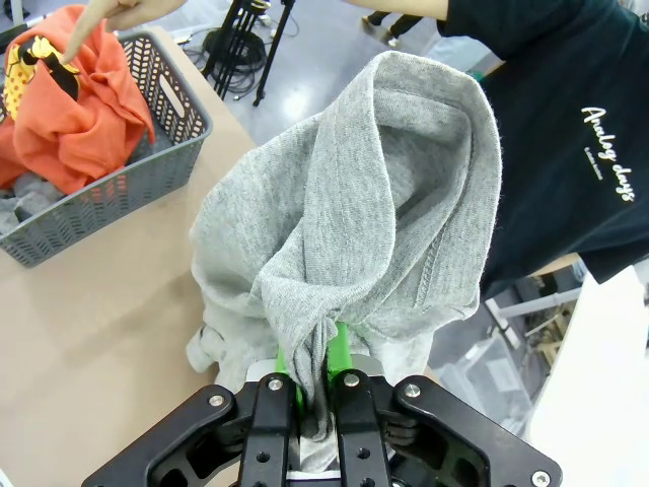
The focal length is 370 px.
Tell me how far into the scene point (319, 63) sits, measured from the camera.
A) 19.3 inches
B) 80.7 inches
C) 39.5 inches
B

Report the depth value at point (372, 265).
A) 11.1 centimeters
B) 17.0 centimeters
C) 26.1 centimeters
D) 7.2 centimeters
A

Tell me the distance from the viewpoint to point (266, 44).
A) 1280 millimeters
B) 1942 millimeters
B

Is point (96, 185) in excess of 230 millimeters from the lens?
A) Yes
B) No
A

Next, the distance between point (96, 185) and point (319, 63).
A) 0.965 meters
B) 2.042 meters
B

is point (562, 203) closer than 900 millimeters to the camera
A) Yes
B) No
A

